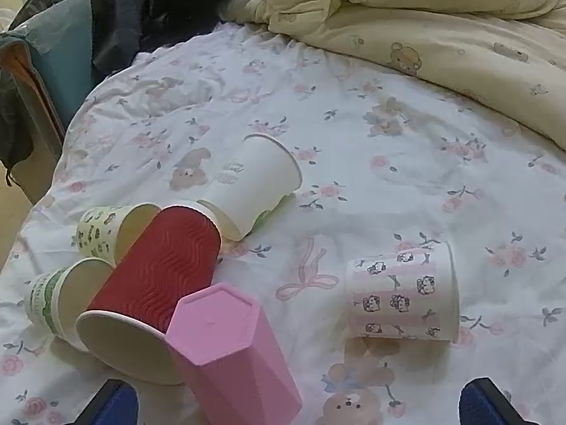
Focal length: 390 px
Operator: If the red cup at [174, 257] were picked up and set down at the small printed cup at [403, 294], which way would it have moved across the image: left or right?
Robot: Right.
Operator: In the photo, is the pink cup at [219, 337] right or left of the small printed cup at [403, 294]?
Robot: Left.
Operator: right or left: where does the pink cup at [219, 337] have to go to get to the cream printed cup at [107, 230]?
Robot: Left.
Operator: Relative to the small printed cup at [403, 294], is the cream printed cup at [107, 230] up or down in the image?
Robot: Up.
